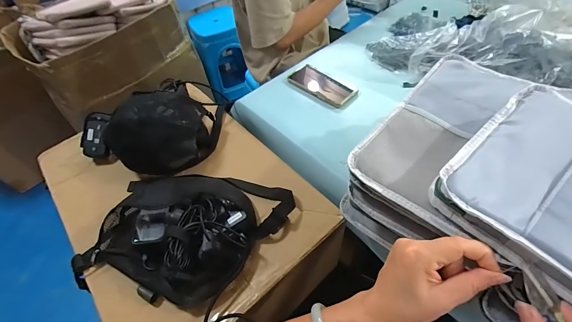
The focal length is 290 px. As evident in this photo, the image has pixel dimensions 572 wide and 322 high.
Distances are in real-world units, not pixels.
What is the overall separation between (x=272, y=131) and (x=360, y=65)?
0.302 m

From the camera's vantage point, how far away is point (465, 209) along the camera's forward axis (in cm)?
27.7

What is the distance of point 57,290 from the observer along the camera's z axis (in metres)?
1.250

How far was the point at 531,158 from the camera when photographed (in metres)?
0.309

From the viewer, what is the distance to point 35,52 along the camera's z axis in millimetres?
1134

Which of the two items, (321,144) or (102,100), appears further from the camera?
(102,100)

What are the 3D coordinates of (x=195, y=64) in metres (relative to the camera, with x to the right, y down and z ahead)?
(-0.436, -0.461, 1.394)

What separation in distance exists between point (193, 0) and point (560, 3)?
149.4 cm

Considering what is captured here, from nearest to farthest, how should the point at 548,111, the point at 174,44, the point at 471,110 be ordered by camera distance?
the point at 548,111, the point at 471,110, the point at 174,44

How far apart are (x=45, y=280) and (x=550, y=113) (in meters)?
1.719

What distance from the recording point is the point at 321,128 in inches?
24.63

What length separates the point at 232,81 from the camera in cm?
208.5

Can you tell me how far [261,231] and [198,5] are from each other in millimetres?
1483

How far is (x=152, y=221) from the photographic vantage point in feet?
1.612

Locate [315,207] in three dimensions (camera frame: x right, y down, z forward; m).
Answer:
(0.054, 0.086, 0.535)

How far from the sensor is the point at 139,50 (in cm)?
118.7

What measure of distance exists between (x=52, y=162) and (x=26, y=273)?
965 mm

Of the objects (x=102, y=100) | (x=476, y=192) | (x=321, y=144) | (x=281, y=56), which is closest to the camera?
(x=476, y=192)

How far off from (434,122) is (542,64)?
436 mm

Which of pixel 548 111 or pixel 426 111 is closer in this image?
pixel 548 111

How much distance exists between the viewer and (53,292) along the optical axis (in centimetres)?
124.2

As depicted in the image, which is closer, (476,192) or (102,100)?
(476,192)

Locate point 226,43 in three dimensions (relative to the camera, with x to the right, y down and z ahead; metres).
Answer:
(-0.319, -0.634, 1.570)
